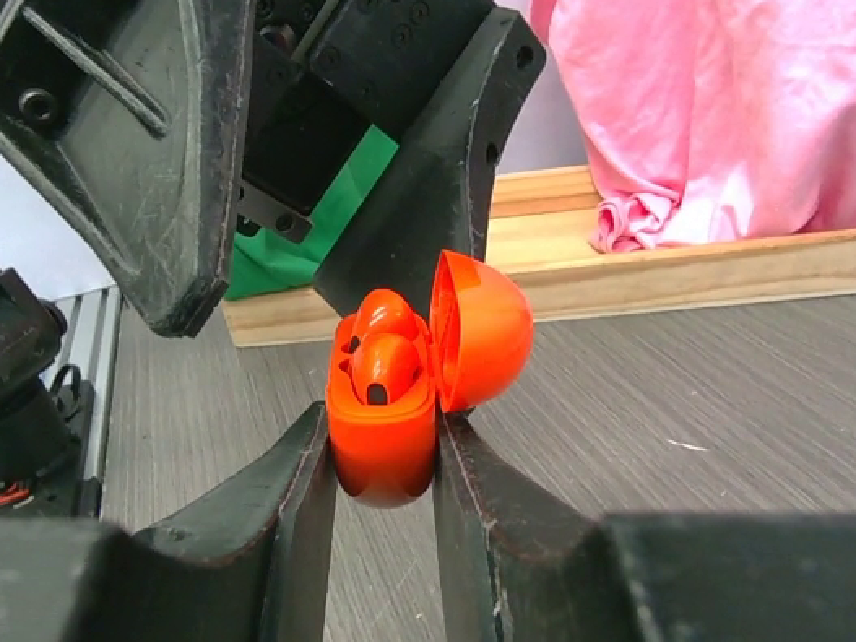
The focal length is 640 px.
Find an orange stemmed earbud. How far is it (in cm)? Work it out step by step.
Position in the image: (387, 358)
Edges: (351, 374), (419, 361)
Span in pixels = √((419 - 351)² + (374 - 361)²) = 69 px
Physical span ≈ 1.3 cm
Depth = focal length · physical span / span in pixels = 640 · 1.3 / 69 = 12.1 cm
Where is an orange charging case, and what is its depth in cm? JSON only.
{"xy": [473, 342], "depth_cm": 10.9}
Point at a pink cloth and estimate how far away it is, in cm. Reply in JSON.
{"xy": [744, 77], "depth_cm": 50.1}
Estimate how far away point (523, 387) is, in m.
0.477
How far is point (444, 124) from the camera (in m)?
0.178
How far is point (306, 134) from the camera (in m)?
0.192
